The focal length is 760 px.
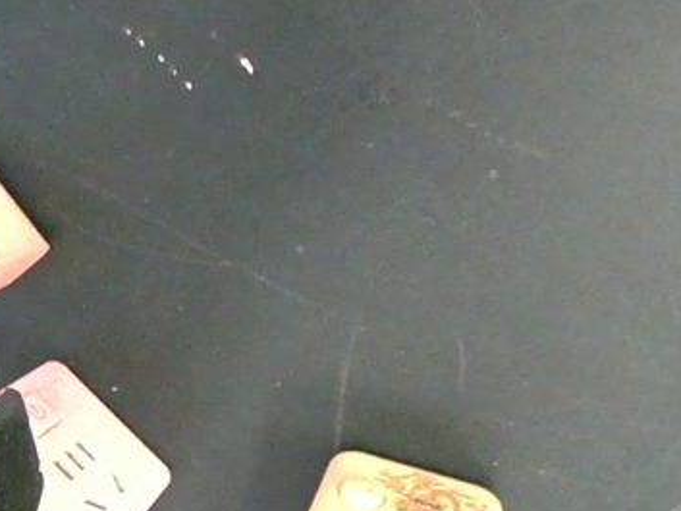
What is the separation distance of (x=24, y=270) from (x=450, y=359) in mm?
149

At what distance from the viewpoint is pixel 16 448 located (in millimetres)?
95

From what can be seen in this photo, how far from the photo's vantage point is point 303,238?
250 mm

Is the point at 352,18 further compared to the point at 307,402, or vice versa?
the point at 307,402

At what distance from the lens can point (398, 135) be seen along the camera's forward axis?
0.236m

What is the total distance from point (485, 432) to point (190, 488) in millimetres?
106

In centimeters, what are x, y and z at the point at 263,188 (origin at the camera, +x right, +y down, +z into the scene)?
(-2.5, -2.2, 24.9)

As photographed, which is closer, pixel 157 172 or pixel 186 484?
pixel 157 172

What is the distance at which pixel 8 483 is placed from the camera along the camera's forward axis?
0.307ft

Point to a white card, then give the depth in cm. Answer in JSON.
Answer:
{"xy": [83, 477], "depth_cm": 24.6}

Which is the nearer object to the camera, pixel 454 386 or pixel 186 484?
pixel 454 386

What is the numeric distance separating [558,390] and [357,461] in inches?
2.69

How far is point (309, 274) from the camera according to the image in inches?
9.91

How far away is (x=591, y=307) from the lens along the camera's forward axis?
0.773 ft

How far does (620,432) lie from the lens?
24.3 centimetres

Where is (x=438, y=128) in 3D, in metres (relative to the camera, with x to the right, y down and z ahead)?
(0.031, -0.040, 0.233)

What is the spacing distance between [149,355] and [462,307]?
0.109 m

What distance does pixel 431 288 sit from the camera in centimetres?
24.5
